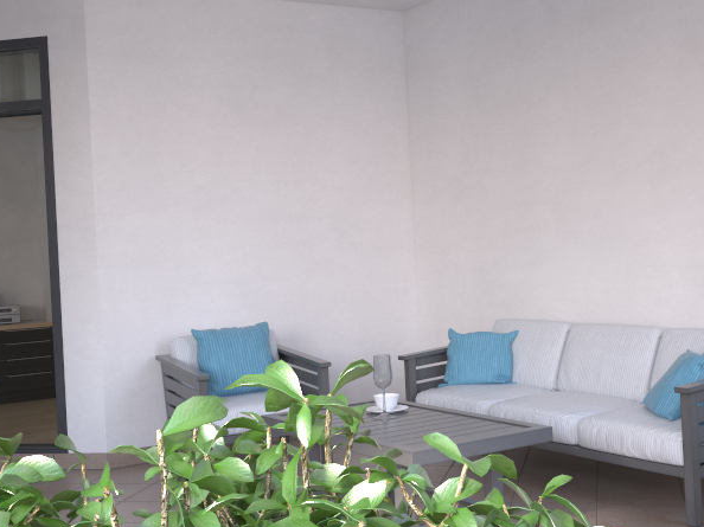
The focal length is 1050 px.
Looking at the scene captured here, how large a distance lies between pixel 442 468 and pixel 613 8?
271cm

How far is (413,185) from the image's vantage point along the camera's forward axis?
293 inches

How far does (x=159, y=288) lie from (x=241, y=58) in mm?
1575

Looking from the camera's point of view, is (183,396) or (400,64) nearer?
(183,396)

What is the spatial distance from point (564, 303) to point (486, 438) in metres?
2.21

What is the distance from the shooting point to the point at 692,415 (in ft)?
14.4

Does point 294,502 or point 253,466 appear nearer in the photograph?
point 294,502

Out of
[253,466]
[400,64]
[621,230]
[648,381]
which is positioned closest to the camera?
[253,466]

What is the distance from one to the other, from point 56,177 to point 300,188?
5.17 ft

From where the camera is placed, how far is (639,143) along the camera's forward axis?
5.61 m

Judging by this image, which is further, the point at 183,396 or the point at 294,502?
the point at 183,396

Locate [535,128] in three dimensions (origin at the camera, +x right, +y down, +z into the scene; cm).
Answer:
(111, -82, 632)

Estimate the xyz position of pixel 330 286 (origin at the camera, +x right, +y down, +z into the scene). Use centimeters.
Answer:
(-15, 15, 711)

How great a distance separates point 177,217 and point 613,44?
2.80 m

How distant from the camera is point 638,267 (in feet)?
18.6

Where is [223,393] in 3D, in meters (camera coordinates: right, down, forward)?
(-0.75, 0.76, 6.14)

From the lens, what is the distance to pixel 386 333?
7339mm

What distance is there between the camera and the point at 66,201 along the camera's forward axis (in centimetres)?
631

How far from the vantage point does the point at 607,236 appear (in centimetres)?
585

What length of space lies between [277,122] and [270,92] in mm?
198

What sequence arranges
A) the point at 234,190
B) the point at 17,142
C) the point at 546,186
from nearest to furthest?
1. the point at 546,186
2. the point at 234,190
3. the point at 17,142

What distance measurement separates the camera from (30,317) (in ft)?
35.6

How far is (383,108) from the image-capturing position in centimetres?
735
